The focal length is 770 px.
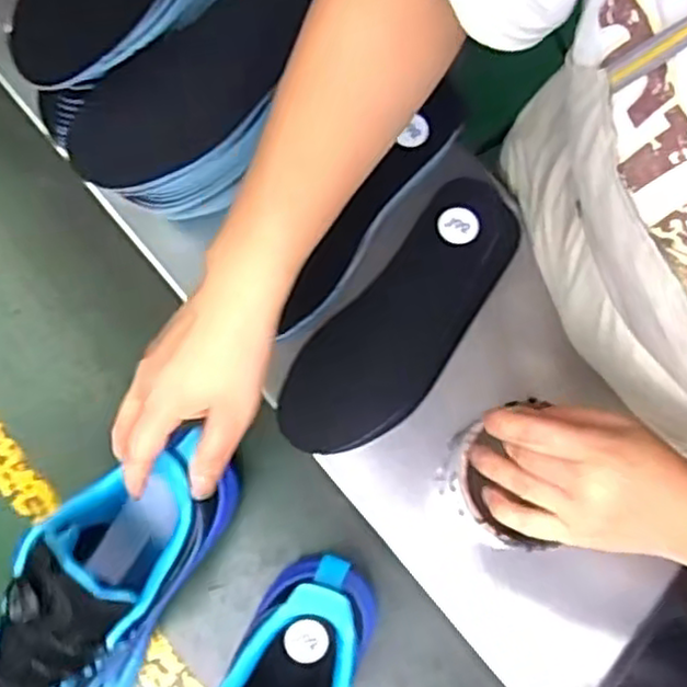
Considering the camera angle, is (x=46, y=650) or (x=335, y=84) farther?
(x=46, y=650)

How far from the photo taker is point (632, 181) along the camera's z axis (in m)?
0.276

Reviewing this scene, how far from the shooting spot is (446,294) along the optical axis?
55.9 centimetres

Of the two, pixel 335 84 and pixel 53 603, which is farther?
pixel 53 603

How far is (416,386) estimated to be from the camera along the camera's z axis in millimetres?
548

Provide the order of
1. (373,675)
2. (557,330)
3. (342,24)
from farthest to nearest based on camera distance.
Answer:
1. (557,330)
2. (373,675)
3. (342,24)

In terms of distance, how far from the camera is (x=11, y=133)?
0.665m

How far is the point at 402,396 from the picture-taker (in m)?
0.545

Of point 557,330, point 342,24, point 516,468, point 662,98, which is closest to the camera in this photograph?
point 662,98

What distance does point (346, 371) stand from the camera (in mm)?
546

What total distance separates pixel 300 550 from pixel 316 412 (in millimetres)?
105

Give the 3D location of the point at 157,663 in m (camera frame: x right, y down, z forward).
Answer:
(-0.132, 0.228, 0.544)

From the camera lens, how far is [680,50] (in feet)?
0.805

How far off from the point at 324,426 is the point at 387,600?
0.134m

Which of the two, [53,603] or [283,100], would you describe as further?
[53,603]

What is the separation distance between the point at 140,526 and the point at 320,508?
0.419 feet

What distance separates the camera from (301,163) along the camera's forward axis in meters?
0.369

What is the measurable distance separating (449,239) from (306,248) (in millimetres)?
203

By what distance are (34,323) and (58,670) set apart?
0.264 metres

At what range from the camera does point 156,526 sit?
21.41 inches

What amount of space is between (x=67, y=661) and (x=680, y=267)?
1.322ft

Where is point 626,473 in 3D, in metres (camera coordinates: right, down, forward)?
(0.140, 0.065, 0.376)

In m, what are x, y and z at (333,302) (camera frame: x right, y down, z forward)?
(-0.007, -0.029, 0.558)
